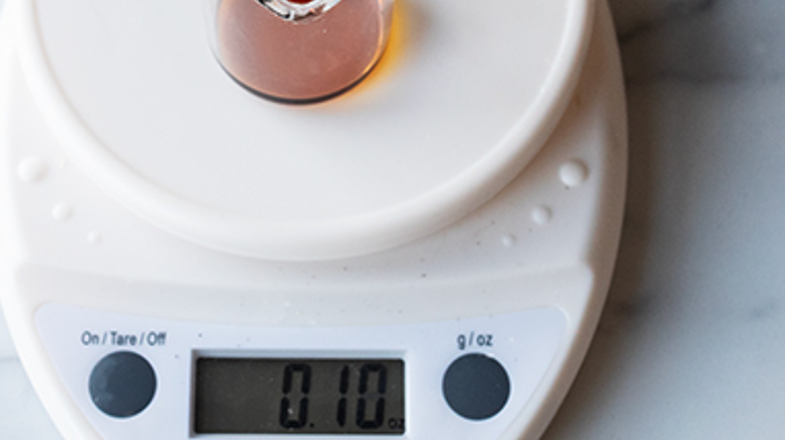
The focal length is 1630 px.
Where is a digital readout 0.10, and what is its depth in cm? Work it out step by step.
Location: (298, 397)
Edges: (194, 397), (403, 397)
Apparent size = 403 - 194 = 209 px
True size: about 4.8 cm
Depth = focal length * true size / apparent size = 1630 * 4.8 / 209 = 37.4 cm
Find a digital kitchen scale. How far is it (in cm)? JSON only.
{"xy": [298, 225], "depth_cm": 36.3}
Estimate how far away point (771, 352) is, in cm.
39.6
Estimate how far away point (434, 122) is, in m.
0.376
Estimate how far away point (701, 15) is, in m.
0.431
